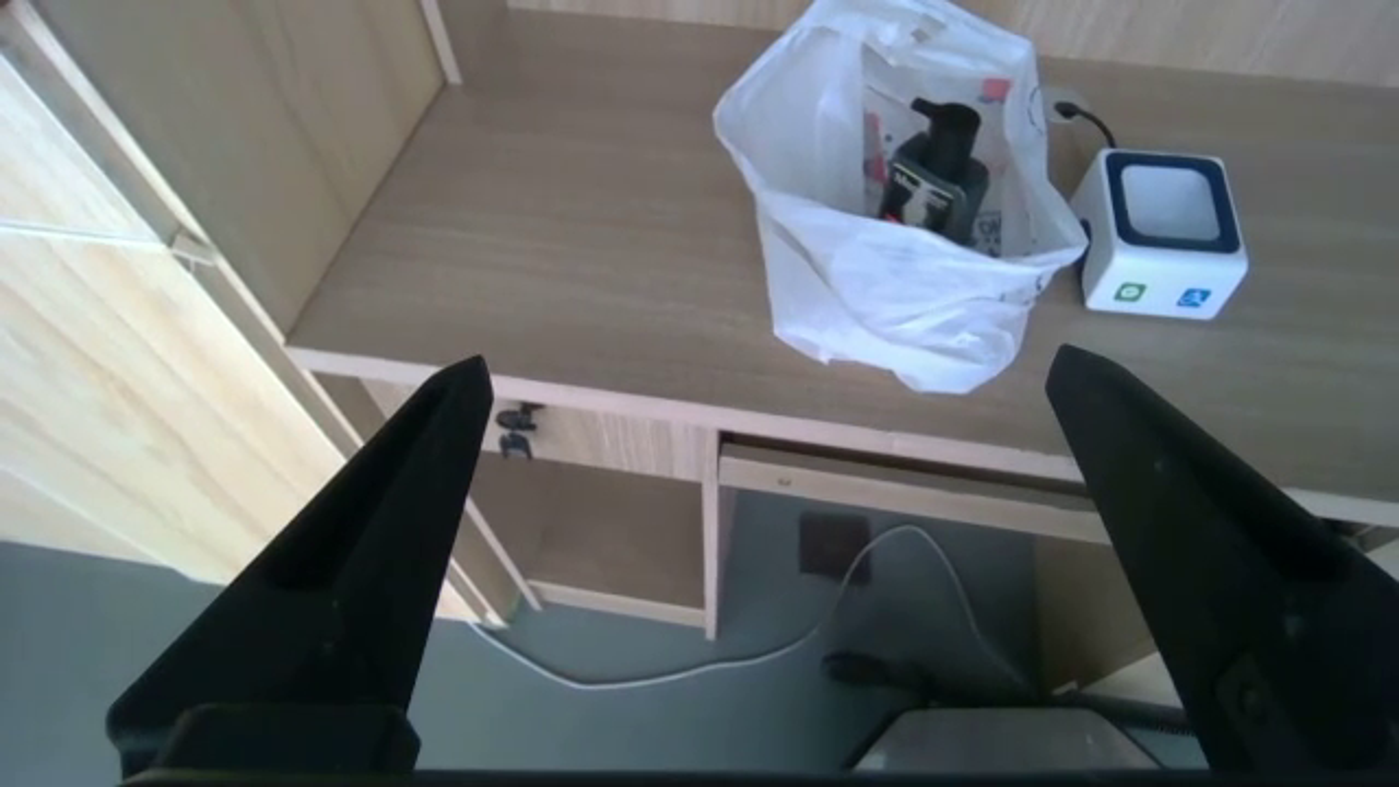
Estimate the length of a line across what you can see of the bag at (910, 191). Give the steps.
Actual size ≈ 22.1 cm
Endpoints: (759, 233), (1047, 153)
Size in pixels = √((1047 − 759)² + (233 − 153)²) = 299 px
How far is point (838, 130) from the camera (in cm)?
59.3
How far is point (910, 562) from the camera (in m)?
1.14
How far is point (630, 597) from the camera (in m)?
1.01
